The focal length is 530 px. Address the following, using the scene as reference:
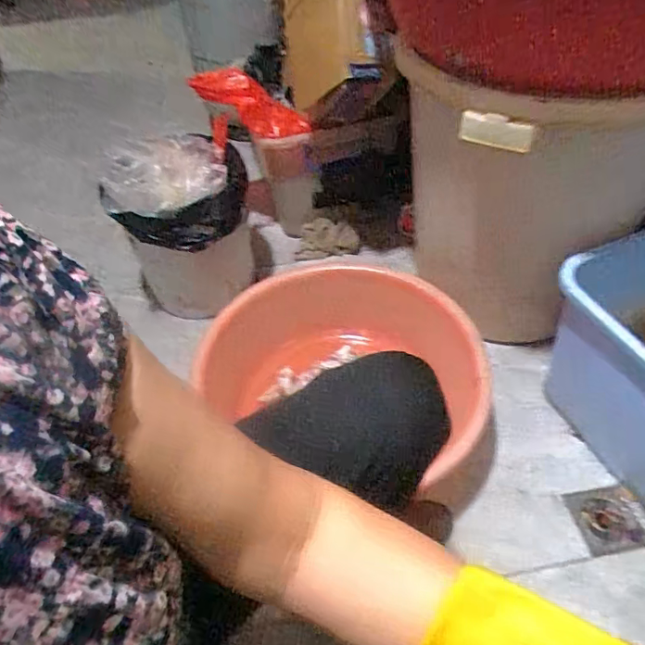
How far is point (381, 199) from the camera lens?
4.616 feet

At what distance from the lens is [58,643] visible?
9.02 inches

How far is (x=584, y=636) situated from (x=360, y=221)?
4.286 ft

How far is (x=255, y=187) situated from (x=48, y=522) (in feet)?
5.243

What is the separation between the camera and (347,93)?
1.123 metres

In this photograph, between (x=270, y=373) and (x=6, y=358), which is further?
(x=270, y=373)

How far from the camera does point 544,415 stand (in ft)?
3.376

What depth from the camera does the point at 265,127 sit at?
1259 mm

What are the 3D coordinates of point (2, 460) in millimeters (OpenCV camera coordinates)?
(-129, 55, 212)

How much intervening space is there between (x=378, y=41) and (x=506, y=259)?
663 mm

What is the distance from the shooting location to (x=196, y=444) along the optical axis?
306 mm

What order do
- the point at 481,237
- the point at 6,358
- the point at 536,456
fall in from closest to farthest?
the point at 6,358, the point at 536,456, the point at 481,237

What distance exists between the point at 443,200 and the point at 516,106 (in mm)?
582

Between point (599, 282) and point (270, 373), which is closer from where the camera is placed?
point (599, 282)

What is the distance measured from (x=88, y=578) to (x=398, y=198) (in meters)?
1.257

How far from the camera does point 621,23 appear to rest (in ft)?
2.061

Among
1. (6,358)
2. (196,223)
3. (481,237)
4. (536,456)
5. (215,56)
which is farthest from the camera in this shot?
(215,56)

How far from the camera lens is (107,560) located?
9.92 inches

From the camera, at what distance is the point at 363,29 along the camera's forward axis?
3.517 ft

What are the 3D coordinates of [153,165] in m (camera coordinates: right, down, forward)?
(-0.360, -0.334, 1.117)

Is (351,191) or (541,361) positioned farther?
(351,191)

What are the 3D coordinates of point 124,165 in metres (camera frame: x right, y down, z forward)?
(-0.416, -0.330, 1.103)

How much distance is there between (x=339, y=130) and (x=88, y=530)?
3.854ft
